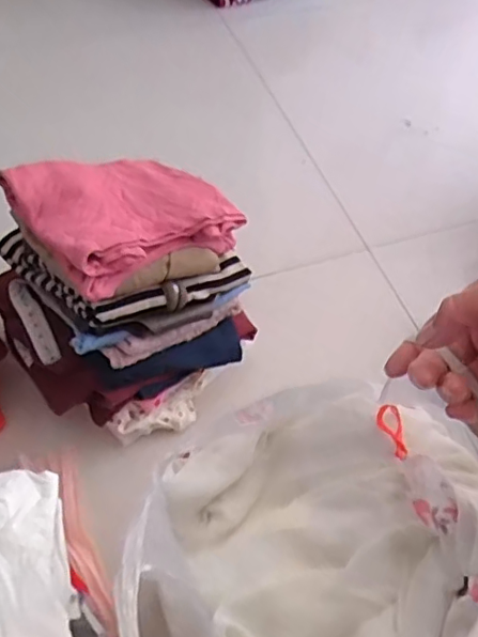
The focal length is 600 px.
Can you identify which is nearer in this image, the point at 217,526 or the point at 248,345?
the point at 217,526

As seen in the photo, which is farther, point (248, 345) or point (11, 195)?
point (248, 345)

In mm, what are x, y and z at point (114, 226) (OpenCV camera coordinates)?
(-126, -95, 622)

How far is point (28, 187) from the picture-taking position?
25.05 inches

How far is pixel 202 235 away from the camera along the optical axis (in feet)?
2.10

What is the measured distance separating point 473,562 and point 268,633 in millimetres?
149

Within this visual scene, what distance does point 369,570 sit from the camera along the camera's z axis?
1.459 ft

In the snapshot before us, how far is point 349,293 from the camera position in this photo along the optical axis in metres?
0.89

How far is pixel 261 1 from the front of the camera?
1.51 meters

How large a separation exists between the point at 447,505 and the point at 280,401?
0.501ft

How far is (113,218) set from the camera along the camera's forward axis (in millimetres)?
633

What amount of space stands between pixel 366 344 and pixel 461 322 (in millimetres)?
579

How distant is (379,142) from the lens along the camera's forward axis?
1174 millimetres

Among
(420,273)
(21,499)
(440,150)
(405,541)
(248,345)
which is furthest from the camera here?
(440,150)

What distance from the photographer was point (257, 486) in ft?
1.67

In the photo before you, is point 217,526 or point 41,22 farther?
point 41,22

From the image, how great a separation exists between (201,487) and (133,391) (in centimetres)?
22.2

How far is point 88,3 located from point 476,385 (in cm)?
175.1

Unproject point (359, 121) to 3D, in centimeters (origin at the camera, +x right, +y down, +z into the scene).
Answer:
(24.5, -40.0, 117.8)

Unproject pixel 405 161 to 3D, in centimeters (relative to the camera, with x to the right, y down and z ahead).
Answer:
(33.7, -31.6, 116.8)

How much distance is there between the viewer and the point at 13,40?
1784 mm

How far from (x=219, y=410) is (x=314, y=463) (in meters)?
0.30

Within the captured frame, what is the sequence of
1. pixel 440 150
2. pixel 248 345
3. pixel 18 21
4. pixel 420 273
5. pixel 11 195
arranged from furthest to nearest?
1. pixel 18 21
2. pixel 440 150
3. pixel 420 273
4. pixel 248 345
5. pixel 11 195
